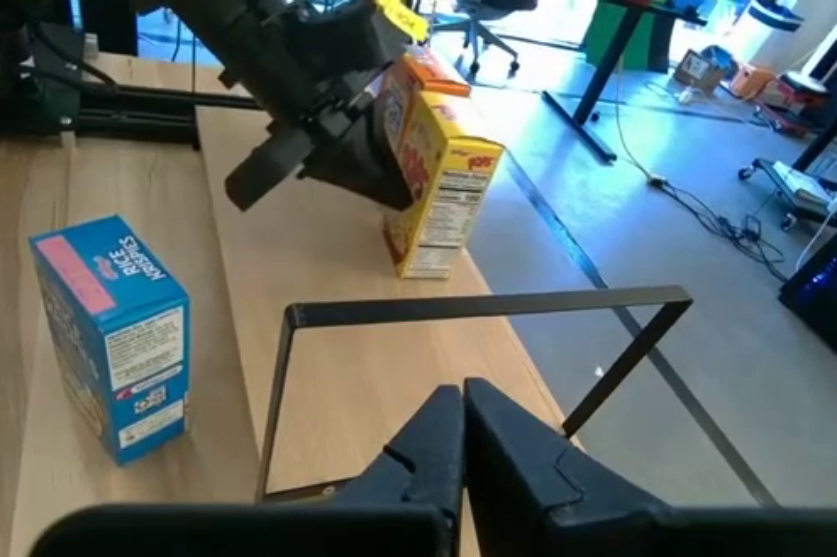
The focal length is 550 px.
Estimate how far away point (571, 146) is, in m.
2.97
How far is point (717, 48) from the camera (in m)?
4.30
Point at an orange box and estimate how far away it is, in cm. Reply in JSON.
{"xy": [421, 73], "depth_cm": 41.5}
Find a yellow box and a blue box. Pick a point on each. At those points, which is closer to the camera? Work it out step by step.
Yellow box: pixel (449, 154), depth ~ 35.3 cm
Blue box: pixel (116, 298), depth ~ 24.6 cm
Comparison: 24.6 < 35.3
Closer: blue box
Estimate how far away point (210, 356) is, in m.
0.39
